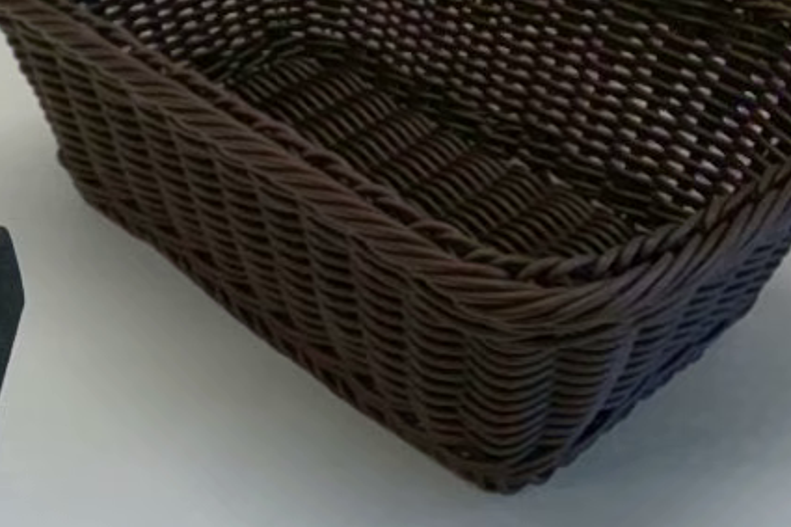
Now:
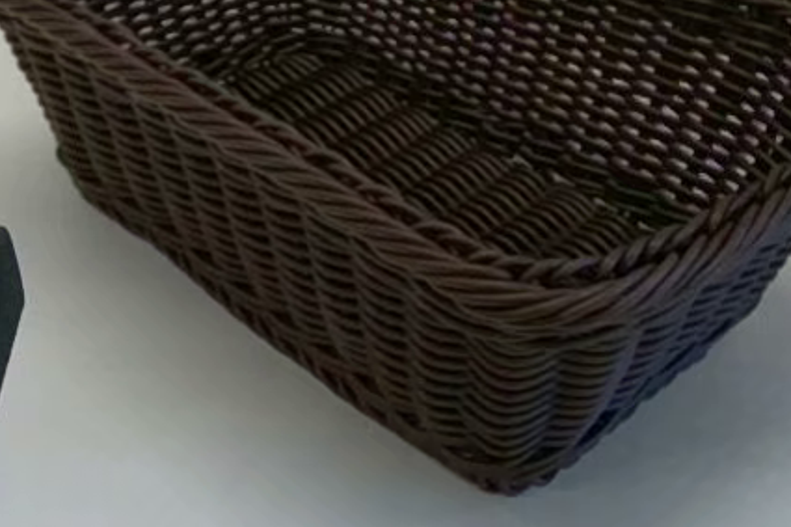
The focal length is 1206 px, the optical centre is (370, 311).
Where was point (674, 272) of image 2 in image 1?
[670, 271]
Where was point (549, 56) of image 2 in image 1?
[547, 59]
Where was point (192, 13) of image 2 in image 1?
[192, 17]
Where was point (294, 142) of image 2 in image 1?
[293, 143]
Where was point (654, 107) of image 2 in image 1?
[650, 109]
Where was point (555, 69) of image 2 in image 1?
[552, 72]
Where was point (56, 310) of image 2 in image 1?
[58, 310]
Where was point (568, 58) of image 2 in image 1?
[565, 61]
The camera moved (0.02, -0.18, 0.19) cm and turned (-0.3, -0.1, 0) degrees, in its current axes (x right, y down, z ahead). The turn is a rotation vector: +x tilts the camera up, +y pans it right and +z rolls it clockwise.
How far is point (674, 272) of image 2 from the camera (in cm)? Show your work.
In image 1: (670, 271)
Lens distortion: small
Without the rotation = (670, 271) rotated by (0.3, 0.1, 0) degrees = (672, 265)
Parallax in y = 265 - 272 = -7 px, too small to triangulate
Depth by eye ~ 27.4 cm
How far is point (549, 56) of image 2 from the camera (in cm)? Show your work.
In image 1: (547, 59)
Lens distortion: small
Without the rotation = (547, 59) rotated by (0.3, 0.1, 0) degrees = (549, 52)
Parallax in y = 52 - 56 = -4 px, too small to triangulate
Depth by eye ~ 44.8 cm
